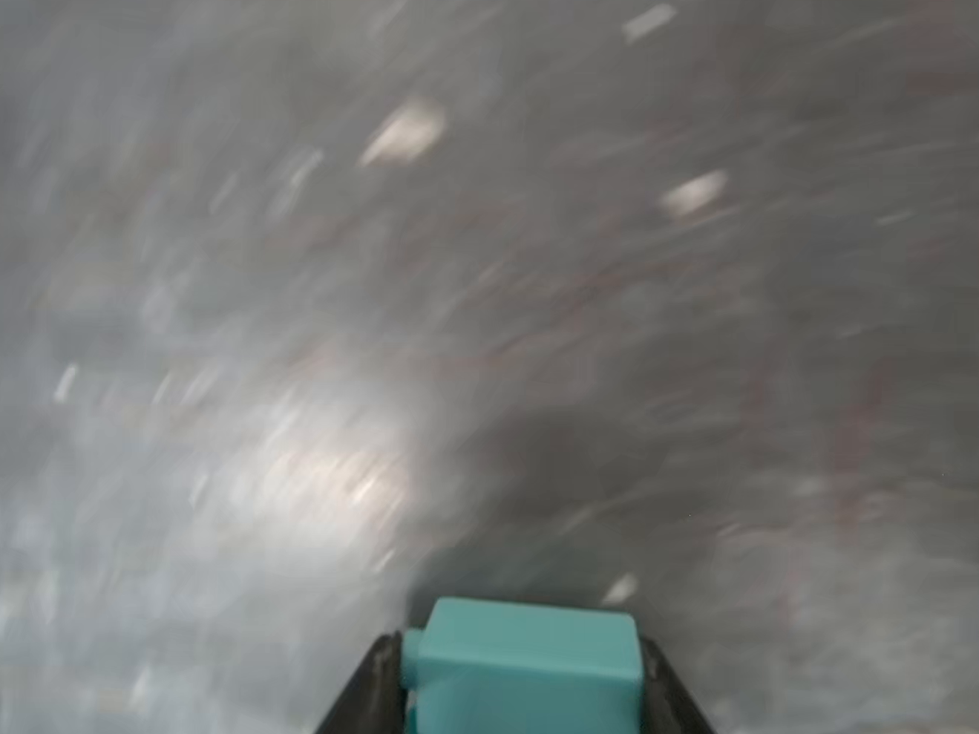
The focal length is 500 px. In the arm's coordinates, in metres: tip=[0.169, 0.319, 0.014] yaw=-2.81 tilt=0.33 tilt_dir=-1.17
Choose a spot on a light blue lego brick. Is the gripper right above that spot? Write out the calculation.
Light blue lego brick: at (525, 709)
Going straight down, the gripper lands at: (526, 660)
Gap right in the image: about 0.000 m
Gap up in the image: about 0.003 m
Image right, in the arm's axes = (cos(yaw), sin(yaw)) = (cos(-2.81), sin(-2.81)) = (-0.946, -0.326)
Image up, in the arm's axes = (-sin(yaw), cos(yaw)) = (0.326, -0.946)
Move = gap right * image right + gap up * image up = 0.000 * (-0.946, -0.326) + 0.003 * (0.326, -0.946) = (0.001, -0.003) m
New position = tip + move = (0.169, 0.319) + (0.001, -0.003) = (0.170, 0.316) m
Length of the move = sqrt(0.001^2 + (-0.003)^2) = 0.003 m
Lined up (within 0.02 m)? 0.003 < 0.02, so yes
